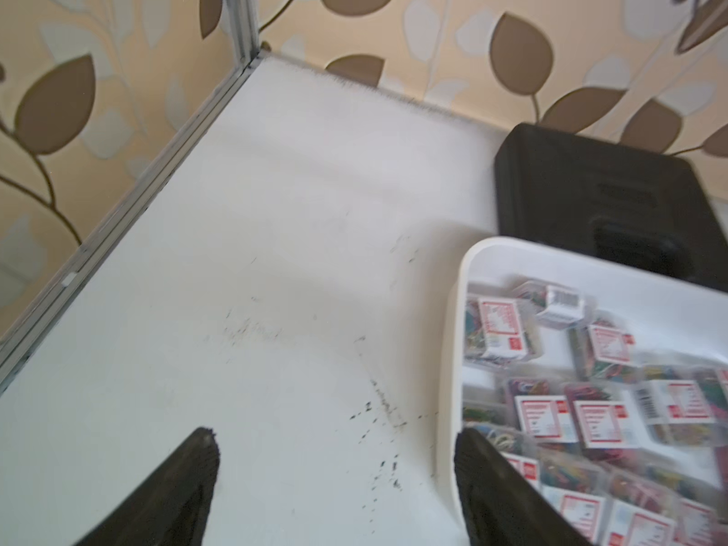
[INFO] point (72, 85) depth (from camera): 28.3 cm.
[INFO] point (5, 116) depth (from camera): 24.0 cm.
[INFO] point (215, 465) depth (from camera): 9.1 cm.
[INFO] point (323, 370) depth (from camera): 29.5 cm.
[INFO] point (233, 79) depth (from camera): 48.5 cm.
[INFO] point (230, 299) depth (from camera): 30.9 cm.
